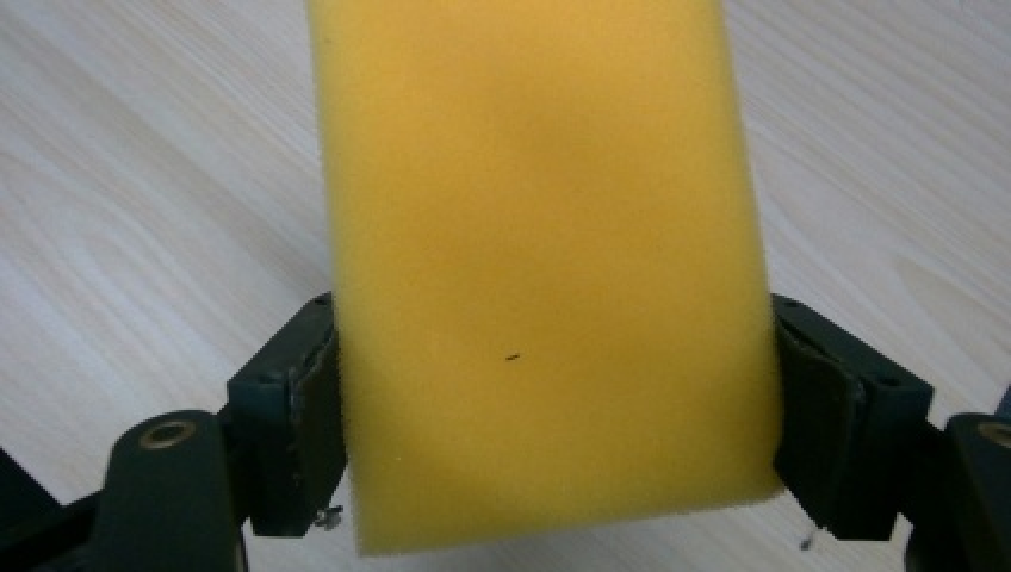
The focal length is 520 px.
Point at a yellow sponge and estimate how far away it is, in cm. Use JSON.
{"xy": [559, 375], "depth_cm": 8.0}
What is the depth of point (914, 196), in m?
0.205
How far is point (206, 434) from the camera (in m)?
0.062
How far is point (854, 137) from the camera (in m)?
0.210
